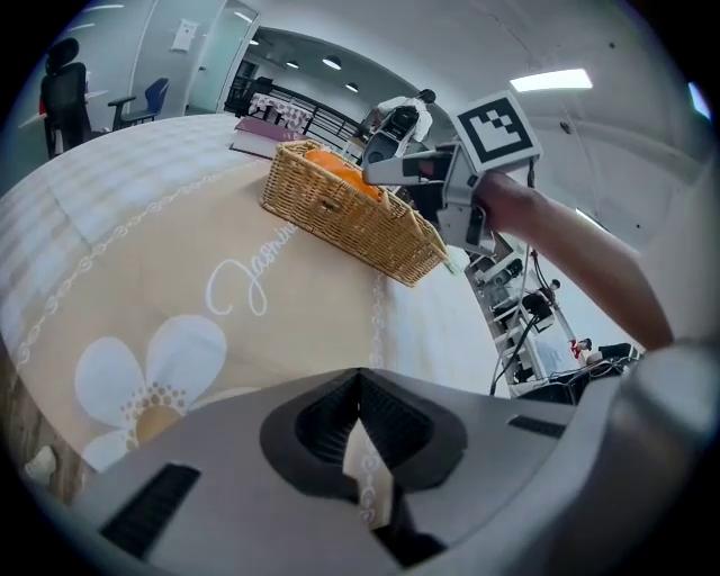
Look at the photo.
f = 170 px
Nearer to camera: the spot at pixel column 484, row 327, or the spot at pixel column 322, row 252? the spot at pixel column 322, row 252
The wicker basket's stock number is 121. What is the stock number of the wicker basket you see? It's 121
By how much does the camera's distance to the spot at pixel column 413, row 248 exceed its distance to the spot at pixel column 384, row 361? 6.7 cm
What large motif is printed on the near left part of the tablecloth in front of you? A white flower
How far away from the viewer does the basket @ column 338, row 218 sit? 22.5 cm
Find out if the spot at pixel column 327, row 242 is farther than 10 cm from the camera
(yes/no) yes
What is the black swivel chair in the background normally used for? It is normally used for sitting on, such as at a desk.
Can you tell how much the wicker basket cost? No, the photo doesn't show what the basket cost.
